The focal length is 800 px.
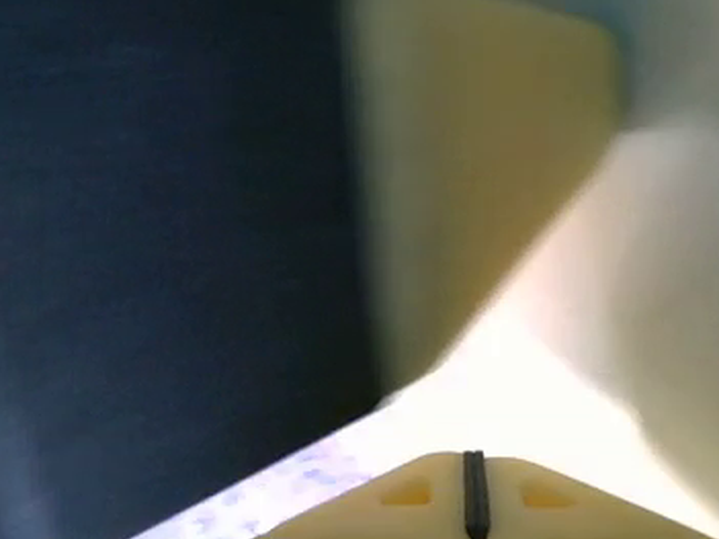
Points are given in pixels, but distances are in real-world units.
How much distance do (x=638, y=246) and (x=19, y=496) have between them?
2.62 inches

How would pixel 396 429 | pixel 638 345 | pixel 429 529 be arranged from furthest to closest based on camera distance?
pixel 396 429 > pixel 638 345 > pixel 429 529

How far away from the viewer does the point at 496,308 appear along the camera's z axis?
0.11m

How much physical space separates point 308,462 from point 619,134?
0.10 m

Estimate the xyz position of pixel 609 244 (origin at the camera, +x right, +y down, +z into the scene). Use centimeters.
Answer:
(3.0, -0.3, 9.4)

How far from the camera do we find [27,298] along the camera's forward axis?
0.06m

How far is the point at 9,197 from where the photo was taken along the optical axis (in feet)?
0.18

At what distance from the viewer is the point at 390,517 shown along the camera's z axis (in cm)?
7.6

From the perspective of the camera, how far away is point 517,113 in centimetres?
6.8

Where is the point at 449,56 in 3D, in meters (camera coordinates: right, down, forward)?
(0.007, -0.016, 0.059)

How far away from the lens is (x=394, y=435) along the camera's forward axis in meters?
0.14

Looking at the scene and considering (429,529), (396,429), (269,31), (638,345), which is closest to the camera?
(269,31)

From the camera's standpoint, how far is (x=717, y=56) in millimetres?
76

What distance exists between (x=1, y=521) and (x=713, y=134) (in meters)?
0.07

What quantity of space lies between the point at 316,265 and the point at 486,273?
0.02 meters

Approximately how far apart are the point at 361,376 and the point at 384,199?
0.01 metres

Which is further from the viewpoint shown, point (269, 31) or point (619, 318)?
point (619, 318)

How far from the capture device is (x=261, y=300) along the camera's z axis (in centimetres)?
6.2

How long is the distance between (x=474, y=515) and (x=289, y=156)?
38 millimetres

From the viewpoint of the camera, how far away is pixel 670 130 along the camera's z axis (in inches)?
3.27

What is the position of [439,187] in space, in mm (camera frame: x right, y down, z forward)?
(6, -6, 62)

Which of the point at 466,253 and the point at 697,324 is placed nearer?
the point at 466,253

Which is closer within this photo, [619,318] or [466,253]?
[466,253]
